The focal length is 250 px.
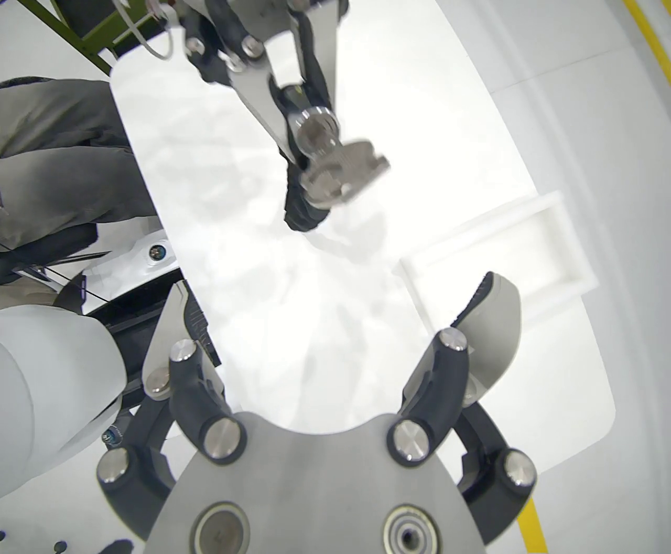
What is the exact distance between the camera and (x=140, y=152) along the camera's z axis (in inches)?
16.96

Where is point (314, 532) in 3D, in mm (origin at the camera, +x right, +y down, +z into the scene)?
(-2, 51, 44)

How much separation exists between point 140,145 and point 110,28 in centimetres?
48.7

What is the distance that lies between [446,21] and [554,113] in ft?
3.33

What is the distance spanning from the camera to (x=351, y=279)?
0.41m

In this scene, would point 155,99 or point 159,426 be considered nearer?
point 159,426

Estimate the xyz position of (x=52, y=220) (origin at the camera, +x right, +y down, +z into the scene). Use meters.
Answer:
(-0.648, -0.108, 0.562)

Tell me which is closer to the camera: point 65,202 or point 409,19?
point 409,19

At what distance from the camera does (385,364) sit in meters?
0.41

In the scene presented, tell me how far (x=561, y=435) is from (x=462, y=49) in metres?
0.70

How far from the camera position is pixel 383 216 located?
41.3 cm

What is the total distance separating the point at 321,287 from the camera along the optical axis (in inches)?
16.36

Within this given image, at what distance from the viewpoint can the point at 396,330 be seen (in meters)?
0.41

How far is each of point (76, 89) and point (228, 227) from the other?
1.794 ft

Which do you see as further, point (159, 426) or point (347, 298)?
point (347, 298)

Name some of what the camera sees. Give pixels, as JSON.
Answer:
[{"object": "key", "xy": [341, 168]}]

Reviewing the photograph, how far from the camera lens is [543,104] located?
3.252 feet

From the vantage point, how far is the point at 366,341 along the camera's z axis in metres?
0.41
